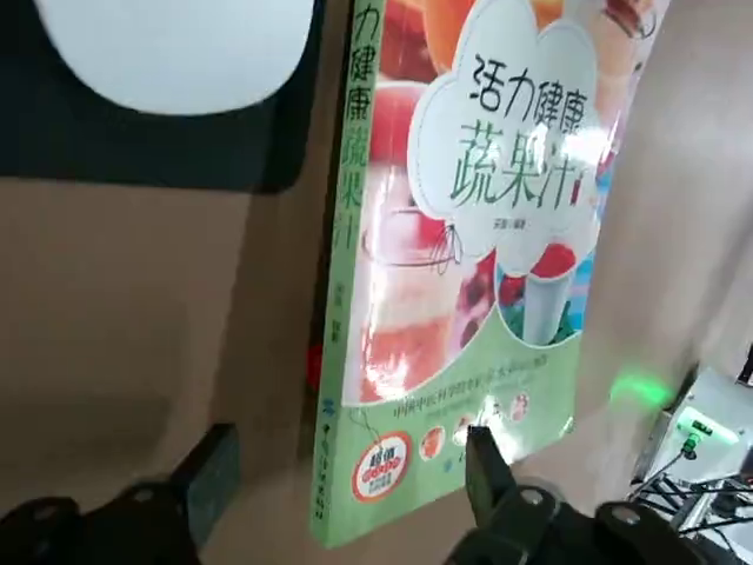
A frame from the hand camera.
[INFO] side shift to align with the book at x=471, y=248: Right 45mm
[INFO] up/down move to align with the book at x=471, y=248 (tool frame): Up 63mm
[INFO] the book at x=471, y=248 depth along approach from the gripper tips: 35mm
